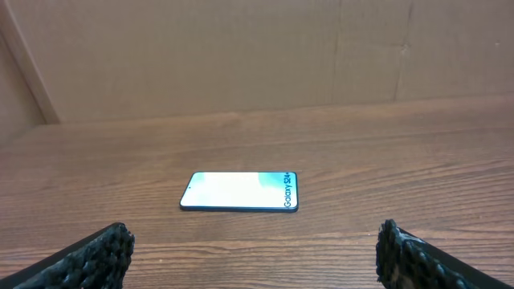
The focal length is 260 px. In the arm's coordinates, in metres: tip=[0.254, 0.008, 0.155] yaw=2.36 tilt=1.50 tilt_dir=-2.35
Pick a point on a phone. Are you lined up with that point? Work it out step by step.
Phone: at (220, 191)
Going straight down, the gripper lands: below the image
Offset right in the image ≈ -0.062 m
Offset up in the image ≈ 0.222 m
Image right, in the arm's axes = (cos(yaw), sin(yaw)) = (cos(2.36), sin(2.36)) = (-0.710, 0.704)
Image up, in the arm's axes = (-sin(yaw), cos(yaw)) = (-0.704, -0.710)
Move = offset right · image right + offset up · image up = -0.062 · (-0.710, 0.704) + 0.222 · (-0.704, -0.710) = (-0.112, -0.201) m
Goal = tip + move = (0.254, 0.008) + (-0.112, -0.201) = (0.142, -0.193) m
Length of the move = √((-0.112)² + (-0.201)²) = 0.230 m
Lined up (within 0.02 m)? 0.230 ≥ 0.02, so no
